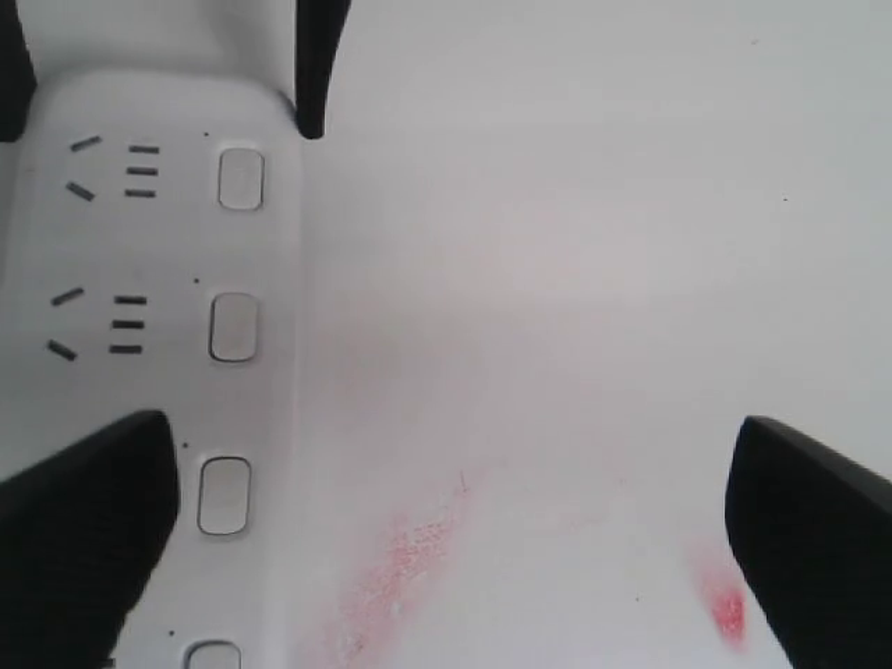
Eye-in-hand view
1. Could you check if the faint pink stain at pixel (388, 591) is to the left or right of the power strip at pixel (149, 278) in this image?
Right
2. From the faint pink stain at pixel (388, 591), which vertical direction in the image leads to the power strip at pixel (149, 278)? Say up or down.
Up
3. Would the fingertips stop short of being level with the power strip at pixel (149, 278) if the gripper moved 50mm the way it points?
Yep
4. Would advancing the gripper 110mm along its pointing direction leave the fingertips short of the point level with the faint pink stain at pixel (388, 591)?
Nope
